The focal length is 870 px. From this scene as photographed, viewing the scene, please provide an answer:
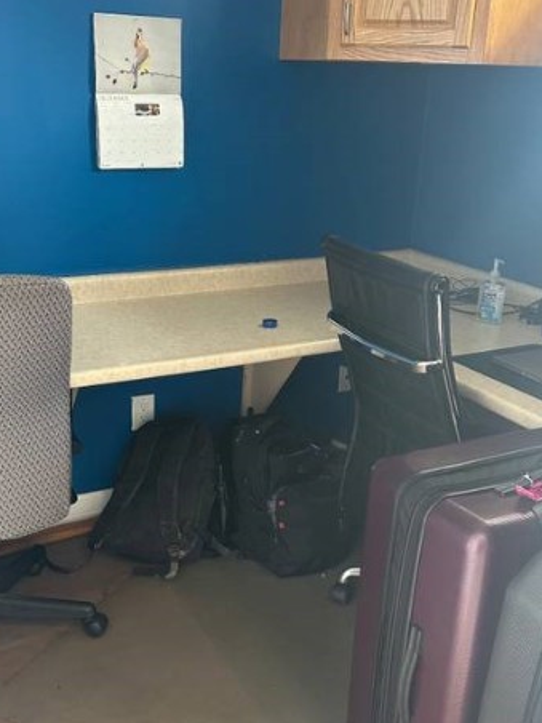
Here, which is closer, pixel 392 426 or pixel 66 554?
pixel 392 426

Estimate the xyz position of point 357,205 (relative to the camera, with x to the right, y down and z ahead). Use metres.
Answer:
(0.30, -0.53, 3.05)

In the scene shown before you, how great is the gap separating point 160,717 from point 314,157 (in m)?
1.80

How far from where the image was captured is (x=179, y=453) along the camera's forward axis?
269 cm

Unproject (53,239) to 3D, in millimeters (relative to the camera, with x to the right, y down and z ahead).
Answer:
(-638, -357, 2557)

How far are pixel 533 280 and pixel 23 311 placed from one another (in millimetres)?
1633

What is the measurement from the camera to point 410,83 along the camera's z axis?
301cm

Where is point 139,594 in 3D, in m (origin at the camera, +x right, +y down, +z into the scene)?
(-0.38, 0.68, 2.52)

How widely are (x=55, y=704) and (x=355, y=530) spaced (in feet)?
3.56

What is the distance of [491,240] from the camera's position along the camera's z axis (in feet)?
9.43

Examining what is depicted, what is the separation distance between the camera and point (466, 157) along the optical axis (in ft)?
9.54

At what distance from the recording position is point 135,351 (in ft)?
7.21

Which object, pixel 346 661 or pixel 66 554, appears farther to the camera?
pixel 66 554

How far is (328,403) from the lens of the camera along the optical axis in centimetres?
328

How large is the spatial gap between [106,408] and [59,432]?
814 millimetres

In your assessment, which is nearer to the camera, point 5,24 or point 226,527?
point 5,24

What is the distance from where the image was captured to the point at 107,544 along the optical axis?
2663mm

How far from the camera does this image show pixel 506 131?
2.74 meters

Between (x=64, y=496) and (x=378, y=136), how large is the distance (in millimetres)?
1676

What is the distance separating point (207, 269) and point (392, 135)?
813mm

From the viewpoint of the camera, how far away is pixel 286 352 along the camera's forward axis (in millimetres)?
2320
